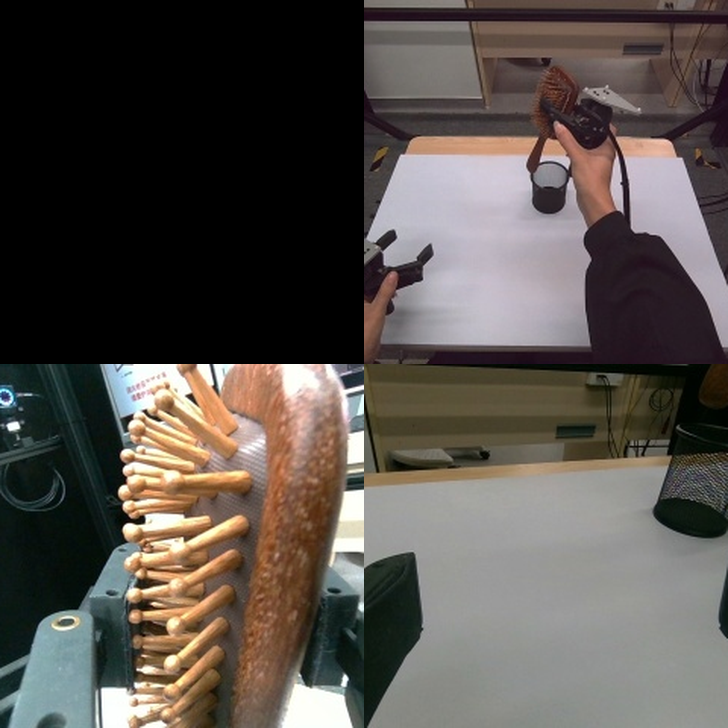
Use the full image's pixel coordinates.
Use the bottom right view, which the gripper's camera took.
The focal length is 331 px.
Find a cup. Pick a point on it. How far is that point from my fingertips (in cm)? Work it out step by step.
Where the fingertips would meet: at (562, 567), depth ≈ 11.4 cm
Cup: at (710, 478), depth ≈ 32.2 cm
Forward = object depth − fingertip depth = 32.2 − 11.4 = 20.8 cm
Right of the fingertips ≈ 16.4 cm
Down from the fingertips ≈ -7.4 cm
Total distance = √(forward² + right² + down²) = √(20.8² + 16.4² + (-7.4)²) = 27.5 cm
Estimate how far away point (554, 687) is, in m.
0.191
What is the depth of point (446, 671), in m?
0.195
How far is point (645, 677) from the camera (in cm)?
20.2
